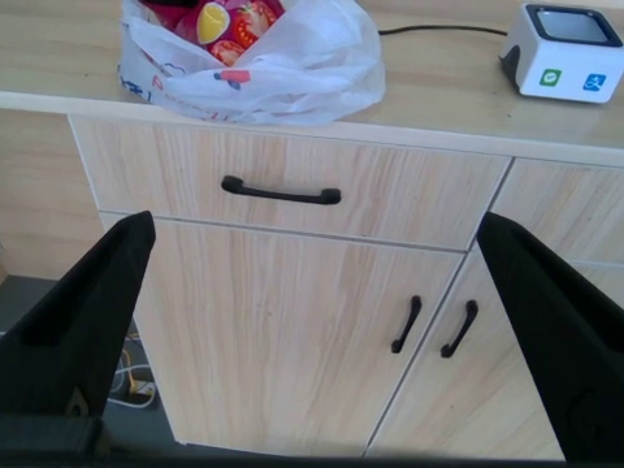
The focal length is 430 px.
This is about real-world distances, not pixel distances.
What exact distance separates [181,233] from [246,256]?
8.7 centimetres

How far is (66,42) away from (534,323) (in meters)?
0.600

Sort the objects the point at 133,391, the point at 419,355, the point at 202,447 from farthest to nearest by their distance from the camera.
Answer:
the point at 133,391
the point at 202,447
the point at 419,355

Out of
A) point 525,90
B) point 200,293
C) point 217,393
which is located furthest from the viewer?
point 217,393

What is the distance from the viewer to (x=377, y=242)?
51.4 cm

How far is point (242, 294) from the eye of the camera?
1.962 feet

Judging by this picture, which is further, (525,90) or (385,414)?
(385,414)

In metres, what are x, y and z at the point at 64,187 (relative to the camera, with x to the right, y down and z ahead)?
(-0.647, -0.120, 1.076)

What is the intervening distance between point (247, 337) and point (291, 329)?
7.9 cm

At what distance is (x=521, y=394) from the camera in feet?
2.393

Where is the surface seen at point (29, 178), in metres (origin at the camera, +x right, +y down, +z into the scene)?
(-0.734, -0.143, 1.062)

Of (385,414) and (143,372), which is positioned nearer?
(385,414)

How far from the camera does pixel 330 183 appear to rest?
0.461m

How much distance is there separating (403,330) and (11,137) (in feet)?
3.289

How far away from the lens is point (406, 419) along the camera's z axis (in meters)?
0.820

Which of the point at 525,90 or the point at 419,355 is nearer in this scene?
the point at 525,90

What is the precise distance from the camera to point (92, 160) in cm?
46.0

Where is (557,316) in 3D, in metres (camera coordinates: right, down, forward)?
(0.053, 0.018, 0.094)

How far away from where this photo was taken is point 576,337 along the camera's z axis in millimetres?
87

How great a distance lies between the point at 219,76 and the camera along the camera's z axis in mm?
354

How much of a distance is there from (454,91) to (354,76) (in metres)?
0.156

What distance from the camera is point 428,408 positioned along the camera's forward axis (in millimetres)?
785

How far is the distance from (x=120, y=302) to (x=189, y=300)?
1.765 feet
